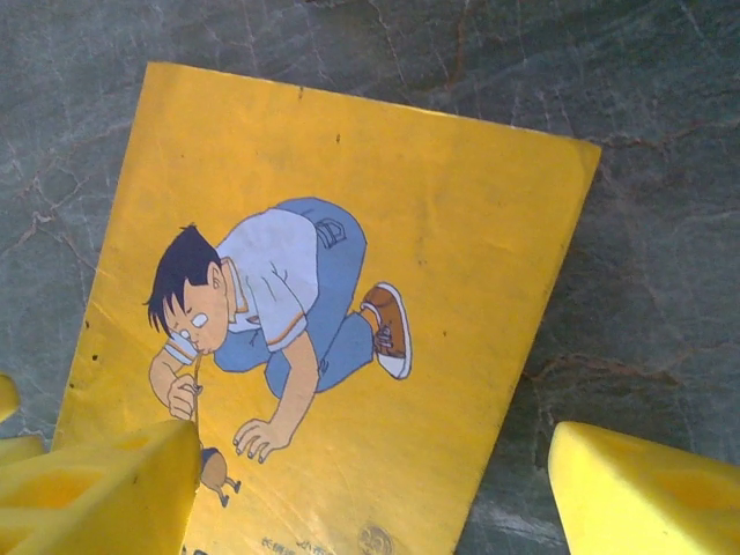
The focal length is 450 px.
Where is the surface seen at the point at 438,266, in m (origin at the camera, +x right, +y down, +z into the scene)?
(0.015, -0.002, 0.108)

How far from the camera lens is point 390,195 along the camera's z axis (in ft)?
0.370

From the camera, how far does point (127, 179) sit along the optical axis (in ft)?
0.505

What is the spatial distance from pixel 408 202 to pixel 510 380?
48 mm

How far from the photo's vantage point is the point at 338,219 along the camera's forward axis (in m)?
0.118

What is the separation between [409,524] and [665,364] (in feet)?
0.233

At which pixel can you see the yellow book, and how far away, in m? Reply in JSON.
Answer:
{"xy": [348, 208], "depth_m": 0.117}

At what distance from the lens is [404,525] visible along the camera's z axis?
111 mm

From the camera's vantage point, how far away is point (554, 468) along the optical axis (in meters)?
0.092

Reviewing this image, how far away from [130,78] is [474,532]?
193 millimetres

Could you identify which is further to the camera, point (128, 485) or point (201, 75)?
point (201, 75)

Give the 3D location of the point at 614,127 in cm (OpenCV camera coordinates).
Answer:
(5.7, -3.5, 10.7)

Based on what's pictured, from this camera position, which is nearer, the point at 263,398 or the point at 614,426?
the point at 614,426

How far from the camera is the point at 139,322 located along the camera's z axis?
0.491 ft

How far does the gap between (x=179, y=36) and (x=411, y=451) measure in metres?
0.159

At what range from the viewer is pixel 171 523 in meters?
0.082

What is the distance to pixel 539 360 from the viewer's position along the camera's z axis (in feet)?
0.372

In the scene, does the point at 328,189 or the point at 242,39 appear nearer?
the point at 328,189
